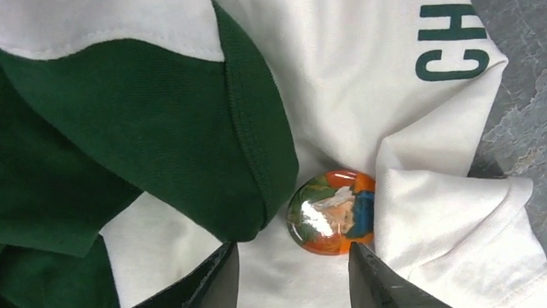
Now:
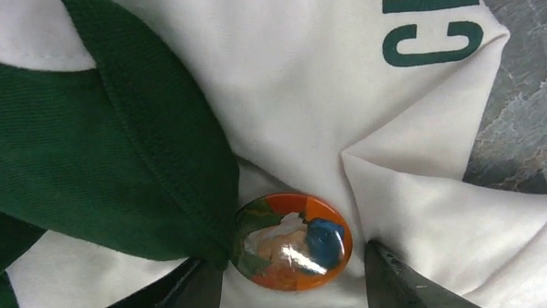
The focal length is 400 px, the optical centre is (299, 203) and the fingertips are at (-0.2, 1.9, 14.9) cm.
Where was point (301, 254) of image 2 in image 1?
[347, 221]
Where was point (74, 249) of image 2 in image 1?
[160, 213]
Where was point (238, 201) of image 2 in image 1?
[296, 183]
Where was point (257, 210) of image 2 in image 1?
[317, 185]
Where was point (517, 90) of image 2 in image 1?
[513, 103]
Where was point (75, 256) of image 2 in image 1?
[161, 219]
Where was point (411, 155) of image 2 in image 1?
[428, 149]
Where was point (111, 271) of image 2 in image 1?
[186, 236]
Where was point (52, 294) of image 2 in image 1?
[138, 249]
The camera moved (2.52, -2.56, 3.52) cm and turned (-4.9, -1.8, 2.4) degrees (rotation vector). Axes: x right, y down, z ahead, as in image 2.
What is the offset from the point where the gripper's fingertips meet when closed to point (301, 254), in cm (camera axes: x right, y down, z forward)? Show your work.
Same point in image 1: (347, 221)
Lens distortion: small
Without the rotation = (347, 221) rotated by (4.9, 1.8, -2.4) degrees = (360, 184)
Parallax in y = 184 − 254 = -70 px
Pixels from centre = 184 − 203 = -19 px
Depth = (focal length × move down − pixels from centre × move ahead) ÷ parallax = (400 × (-2.56) − (-19) × 3.52) ÷ (-70) = (-1024 − (-66.88)) ÷ (-70) = -957.12 ÷ (-70) = 13.7 cm
Right of the camera = (x − centre x) × depth ÷ focal length = (301 − 299) × 13.7 ÷ 400 = 0.1 cm
Down from the camera = (y − centre y) × depth ÷ focal length = (254 − 203) × 13.7 ÷ 400 = 1.7 cm
From the fingertips = (right, down, depth) − fingertips = (0.1, 1.7, 13.7) − (-0.2, 1.9, 14.9) = (0.3, -0.2, -1.2) cm
Would closing now pinch that exact spot? maybe
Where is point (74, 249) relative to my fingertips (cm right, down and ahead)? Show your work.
Same point in image 1: (160, 213)
Lens distortion: small
Without the rotation = (160, 213) rotated by (4.9, 1.8, -2.4) degrees = (174, 184)
Parallax in x = 174 − 74 = 100 px
Pixels from centre = 174 − 299 = -125 px
Depth = (focal length × move right − pixels from centre × move ahead) ÷ parallax = (400 × 2.52 − (-125) × 3.52) ÷ 100 = (1008 − (-440)) ÷ 100 = 1448 ÷ 100 = 14.5 cm
Right of the camera = (x − centre x) × depth ÷ focal length = (74 − 299) × 14.5 ÷ 400 = -8.2 cm
Down from the camera = (y − centre y) × depth ÷ focal length = (249 − 203) × 14.5 ÷ 400 = 1.7 cm
From the fingertips = (right, down, depth) − fingertips = (-8.2, 1.7, 14.5) − (-0.2, 1.9, 14.9) = (-8.0, -0.2, -0.4) cm
Would closing now pinch that exact spot? no
